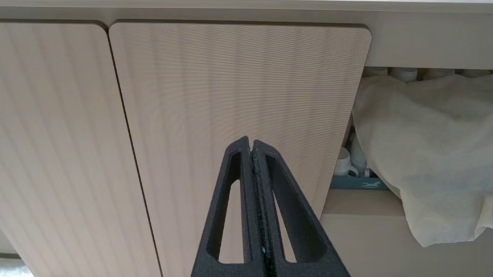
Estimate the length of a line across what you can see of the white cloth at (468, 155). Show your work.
Real span ~ 38.8 cm
Endpoints: (467, 78), (470, 240)
Span in the image = sqrt((470 - 467)**2 + (240 - 78)**2) = 162 px
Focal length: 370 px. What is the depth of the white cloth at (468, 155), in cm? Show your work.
Depth = focal length * real span / span in the image = 370 * 38.8 / 162 = 88.6 cm
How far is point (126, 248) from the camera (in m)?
1.015
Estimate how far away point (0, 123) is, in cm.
73.2
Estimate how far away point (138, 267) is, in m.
1.079
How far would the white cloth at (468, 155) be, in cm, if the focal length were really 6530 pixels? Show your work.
Depth = focal length * real span / span in the image = 6530 * 38.8 / 162 = 1564.0 cm
